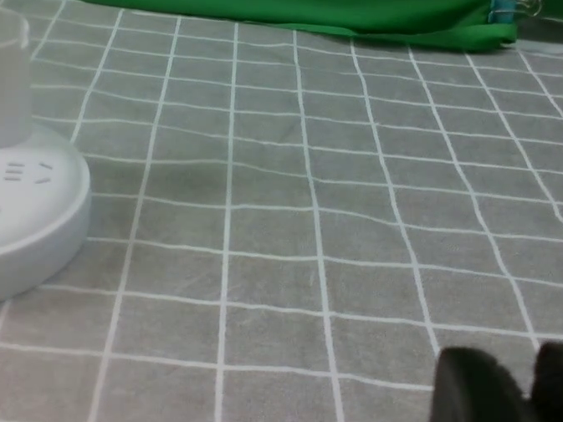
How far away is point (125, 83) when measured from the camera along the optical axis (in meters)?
0.527

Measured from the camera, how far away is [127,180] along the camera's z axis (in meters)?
0.429

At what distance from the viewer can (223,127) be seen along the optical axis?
496 mm

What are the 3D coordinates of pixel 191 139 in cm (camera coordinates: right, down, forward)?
(-5.7, -4.5, 47.5)

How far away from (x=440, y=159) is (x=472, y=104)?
0.098 metres

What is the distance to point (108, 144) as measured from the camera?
0.457m

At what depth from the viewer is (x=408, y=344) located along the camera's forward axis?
355 millimetres

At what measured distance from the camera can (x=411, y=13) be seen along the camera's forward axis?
0.651m

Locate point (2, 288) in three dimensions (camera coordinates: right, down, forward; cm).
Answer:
(-12.4, 3.5, 33.0)

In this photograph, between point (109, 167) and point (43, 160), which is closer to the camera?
point (43, 160)

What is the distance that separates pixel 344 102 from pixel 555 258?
0.634 feet

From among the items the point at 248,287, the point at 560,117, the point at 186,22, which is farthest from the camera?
the point at 186,22

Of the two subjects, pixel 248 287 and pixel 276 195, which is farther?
pixel 276 195

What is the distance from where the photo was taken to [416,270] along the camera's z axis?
40.2 centimetres

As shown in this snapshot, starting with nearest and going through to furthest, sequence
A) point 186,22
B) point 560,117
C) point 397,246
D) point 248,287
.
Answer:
point 248,287
point 397,246
point 560,117
point 186,22

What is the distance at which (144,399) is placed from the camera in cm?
30.5

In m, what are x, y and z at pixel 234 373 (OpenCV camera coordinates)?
(-0.020, 0.069, 0.324)

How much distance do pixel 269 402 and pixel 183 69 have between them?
1.026 ft

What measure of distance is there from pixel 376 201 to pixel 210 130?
0.118 metres

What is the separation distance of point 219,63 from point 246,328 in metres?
0.285

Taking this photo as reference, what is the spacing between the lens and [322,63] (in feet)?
1.985

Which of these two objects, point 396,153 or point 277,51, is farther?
point 277,51

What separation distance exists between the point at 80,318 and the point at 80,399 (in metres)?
0.045
